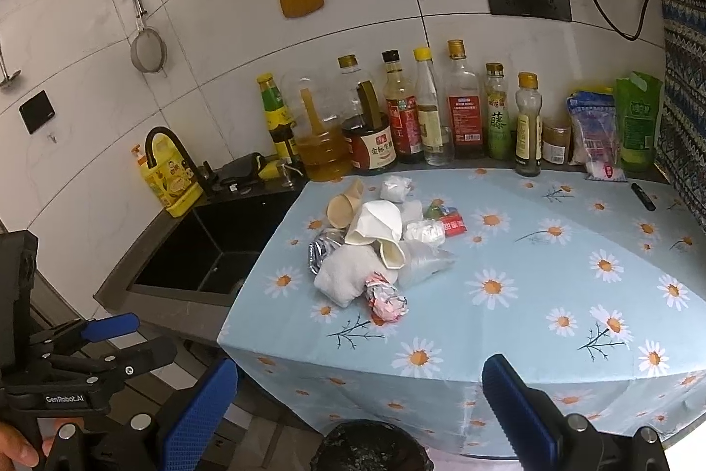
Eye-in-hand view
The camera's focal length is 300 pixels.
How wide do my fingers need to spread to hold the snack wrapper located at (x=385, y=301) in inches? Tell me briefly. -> 1.5 in
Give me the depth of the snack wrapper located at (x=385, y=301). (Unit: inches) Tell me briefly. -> I'd estimate 13.3 in.
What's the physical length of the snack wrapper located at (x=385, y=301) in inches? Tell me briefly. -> Around 2.4 in, longest side.
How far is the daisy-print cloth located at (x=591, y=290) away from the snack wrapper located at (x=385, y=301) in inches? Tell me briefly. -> Somewhere around 10.8 in.
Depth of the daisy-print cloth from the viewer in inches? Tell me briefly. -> Around 12.0 in.
